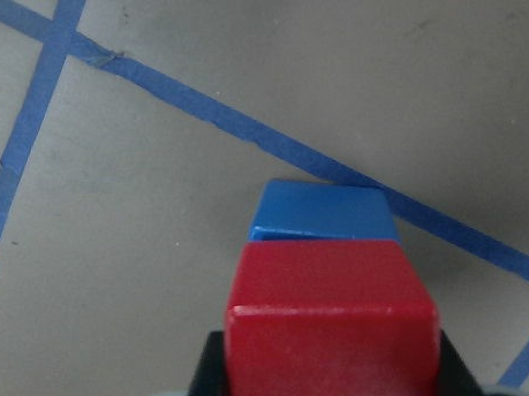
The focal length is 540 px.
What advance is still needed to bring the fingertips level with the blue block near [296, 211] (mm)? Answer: 33mm
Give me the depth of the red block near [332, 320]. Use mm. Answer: 129mm
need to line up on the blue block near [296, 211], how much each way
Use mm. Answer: left by 8mm; up by 38mm
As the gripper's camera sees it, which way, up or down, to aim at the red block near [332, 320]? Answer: up
